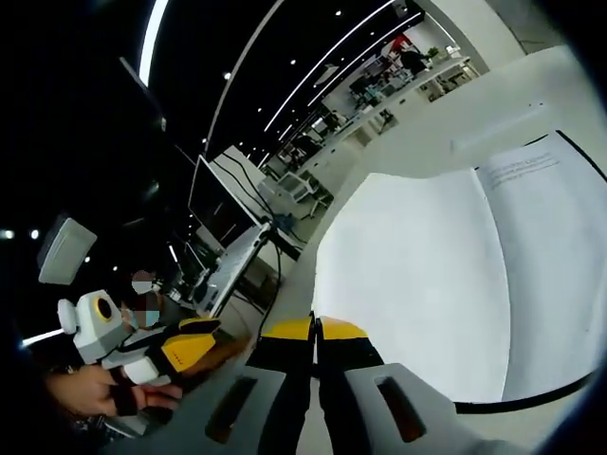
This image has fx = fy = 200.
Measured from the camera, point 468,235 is seventeen centimetres away.
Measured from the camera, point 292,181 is three hundred twenty-one centimetres away.
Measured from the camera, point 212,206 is fifty-two centimetres away.
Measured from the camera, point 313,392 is eighteen centimetres away.
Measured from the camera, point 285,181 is three hundred thirty centimetres away.
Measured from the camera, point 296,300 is thirty-nine centimetres away.
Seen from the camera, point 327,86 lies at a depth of four hundred eighty-four centimetres.
